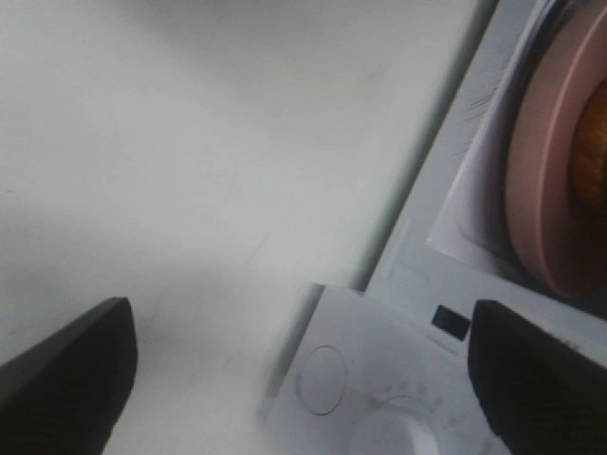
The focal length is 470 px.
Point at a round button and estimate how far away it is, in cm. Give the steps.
Location: (321, 379)
Edges: (307, 409), (339, 351)
Size in the image = √((339 − 307)² + (409 − 351)²) = 66 px
Real size ≈ 3.8 cm
Distance from the camera = focal length × real size ÷ size in the image = 470 × 3.8 ÷ 66 = 27.1 cm
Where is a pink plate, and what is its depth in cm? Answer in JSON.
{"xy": [560, 241], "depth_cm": 33.5}
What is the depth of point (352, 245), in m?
0.31
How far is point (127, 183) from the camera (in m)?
0.22
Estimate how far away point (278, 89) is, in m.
0.25
